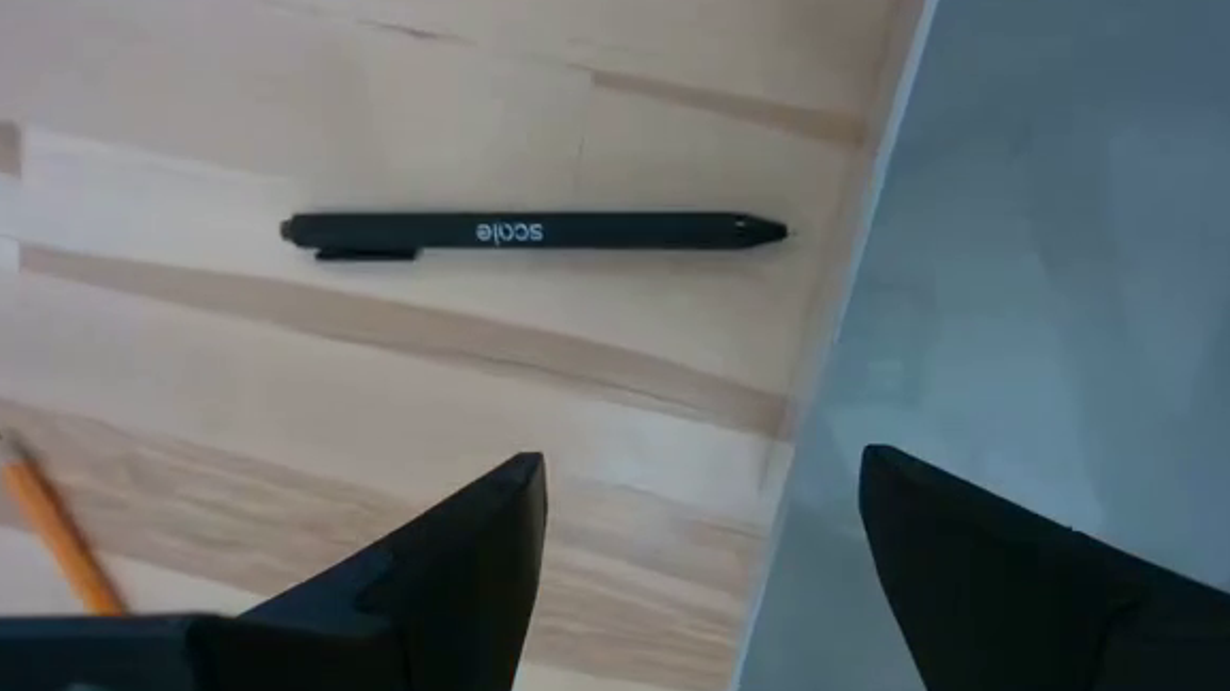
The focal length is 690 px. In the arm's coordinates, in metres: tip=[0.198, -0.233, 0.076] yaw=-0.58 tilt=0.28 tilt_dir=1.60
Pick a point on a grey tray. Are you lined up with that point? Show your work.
Grey tray: pixel (1098, 288)
Where the gripper would land: (723, 388)
Error right in the image: about 0.098 m
Error up in the image: about 0.029 m
Image right, in the arm's axes = (cos(yaw), sin(yaw)) = (cos(-0.58), sin(-0.58)) = (0.836, -0.548)
Image up, in the arm's axes = (-sin(yaw), cos(yaw)) = (0.548, 0.836)
Move = error right * image right + error up * image up = 0.098 * (0.836, -0.548) + 0.029 * (0.548, 0.836) = (0.098, -0.029) m
Target = tip + move = (0.198, -0.233) + (0.098, -0.029) = (0.296, -0.262) m
Length of the move = sqrt(0.098^2 + (-0.029)^2) = 0.102 m
Lined up (within 0.02 m)? 0.102 >= 0.02, so no
